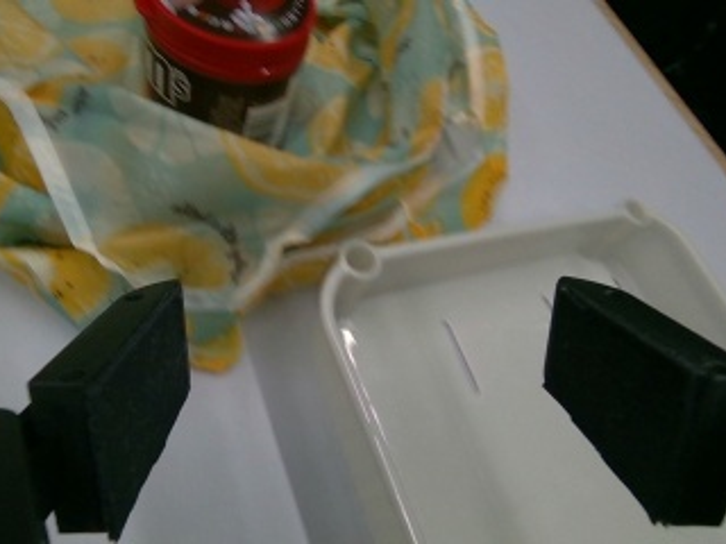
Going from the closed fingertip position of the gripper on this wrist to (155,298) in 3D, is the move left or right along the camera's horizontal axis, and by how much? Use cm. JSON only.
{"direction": "left", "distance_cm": 3.6}

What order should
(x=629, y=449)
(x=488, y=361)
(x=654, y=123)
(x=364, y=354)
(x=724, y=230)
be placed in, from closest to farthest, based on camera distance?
(x=629, y=449) < (x=364, y=354) < (x=488, y=361) < (x=724, y=230) < (x=654, y=123)

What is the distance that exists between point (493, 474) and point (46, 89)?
219 mm

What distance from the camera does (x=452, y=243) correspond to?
20.8 centimetres

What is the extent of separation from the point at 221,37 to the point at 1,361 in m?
0.132

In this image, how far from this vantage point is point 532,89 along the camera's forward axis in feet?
1.158

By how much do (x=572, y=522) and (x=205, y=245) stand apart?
18.4 cm

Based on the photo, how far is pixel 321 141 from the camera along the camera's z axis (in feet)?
0.729

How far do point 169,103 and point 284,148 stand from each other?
0.176ft

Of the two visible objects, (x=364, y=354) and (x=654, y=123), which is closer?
(x=364, y=354)

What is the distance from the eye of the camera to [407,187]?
0.749 ft

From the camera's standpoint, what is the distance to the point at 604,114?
1.212 ft

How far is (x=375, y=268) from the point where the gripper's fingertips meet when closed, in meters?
0.074

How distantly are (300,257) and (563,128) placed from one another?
0.246 metres

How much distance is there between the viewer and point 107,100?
15.1 centimetres

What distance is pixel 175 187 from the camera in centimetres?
15.4

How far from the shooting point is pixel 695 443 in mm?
69

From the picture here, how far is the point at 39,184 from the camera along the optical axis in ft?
0.497

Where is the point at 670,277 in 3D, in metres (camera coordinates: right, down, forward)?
(0.160, 0.003, 0.269)

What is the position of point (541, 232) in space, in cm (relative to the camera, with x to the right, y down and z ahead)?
(8.3, -1.9, 23.7)

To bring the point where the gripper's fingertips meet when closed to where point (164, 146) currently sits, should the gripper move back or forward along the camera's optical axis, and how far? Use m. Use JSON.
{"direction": "forward", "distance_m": 0.037}

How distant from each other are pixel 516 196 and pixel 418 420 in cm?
15.3

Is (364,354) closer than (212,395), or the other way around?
(212,395)

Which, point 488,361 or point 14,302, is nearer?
point 14,302

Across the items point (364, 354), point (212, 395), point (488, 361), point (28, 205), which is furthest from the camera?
point (488, 361)

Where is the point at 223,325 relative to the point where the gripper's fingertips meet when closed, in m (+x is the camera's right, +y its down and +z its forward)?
(-0.051, 0.013, 0.064)

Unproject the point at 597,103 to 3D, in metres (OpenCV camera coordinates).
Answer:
(0.171, -0.124, 0.374)
